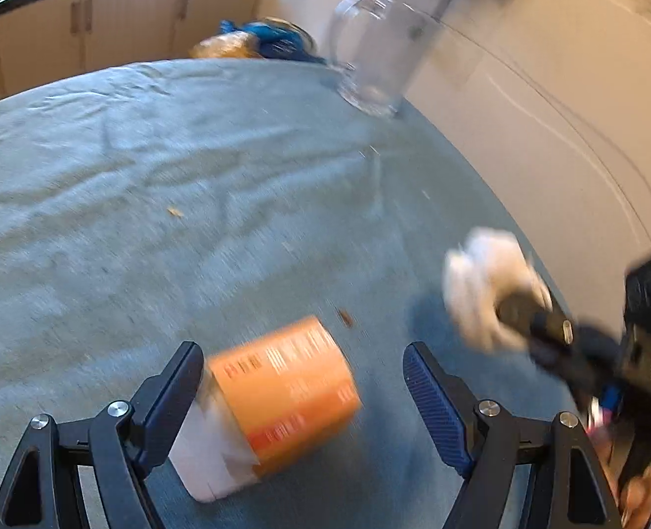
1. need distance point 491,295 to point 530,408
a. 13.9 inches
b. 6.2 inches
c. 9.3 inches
b. 6.2 inches
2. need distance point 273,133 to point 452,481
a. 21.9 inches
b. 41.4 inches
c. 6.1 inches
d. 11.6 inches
d. 11.6 inches
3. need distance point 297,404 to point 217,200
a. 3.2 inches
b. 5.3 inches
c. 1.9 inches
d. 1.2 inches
b. 5.3 inches
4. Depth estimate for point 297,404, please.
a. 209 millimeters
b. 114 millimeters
b. 114 millimeters
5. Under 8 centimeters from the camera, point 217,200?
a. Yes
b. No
b. No
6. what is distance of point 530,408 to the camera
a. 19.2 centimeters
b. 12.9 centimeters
a. 19.2 centimeters
